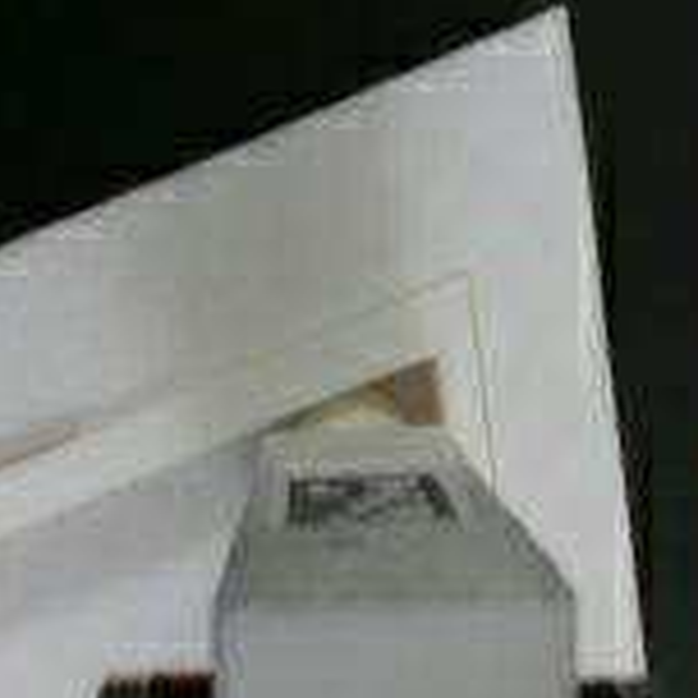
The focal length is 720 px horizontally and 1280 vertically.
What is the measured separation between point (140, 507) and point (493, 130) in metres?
0.085

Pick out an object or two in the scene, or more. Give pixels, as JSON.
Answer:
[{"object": "leg", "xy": [388, 617]}]

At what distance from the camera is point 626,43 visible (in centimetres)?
14.6

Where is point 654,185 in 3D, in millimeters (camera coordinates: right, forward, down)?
(61, 148, -18)

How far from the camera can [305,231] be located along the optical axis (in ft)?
0.397

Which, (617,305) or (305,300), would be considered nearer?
(305,300)

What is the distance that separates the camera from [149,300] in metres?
0.122

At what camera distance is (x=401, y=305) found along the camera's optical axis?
12.2 cm

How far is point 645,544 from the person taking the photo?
0.153 meters

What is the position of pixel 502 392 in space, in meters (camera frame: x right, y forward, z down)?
(0.026, 0.122, 0.004)

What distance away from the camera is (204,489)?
15.2 cm

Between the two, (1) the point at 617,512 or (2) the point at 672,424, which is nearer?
(1) the point at 617,512

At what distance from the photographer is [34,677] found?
0.509 ft

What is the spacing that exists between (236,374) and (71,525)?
0.173 ft

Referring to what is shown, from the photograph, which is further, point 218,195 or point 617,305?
point 617,305

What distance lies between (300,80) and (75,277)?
5.1 cm

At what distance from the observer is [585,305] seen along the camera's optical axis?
12.1cm

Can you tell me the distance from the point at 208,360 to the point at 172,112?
4.0 cm
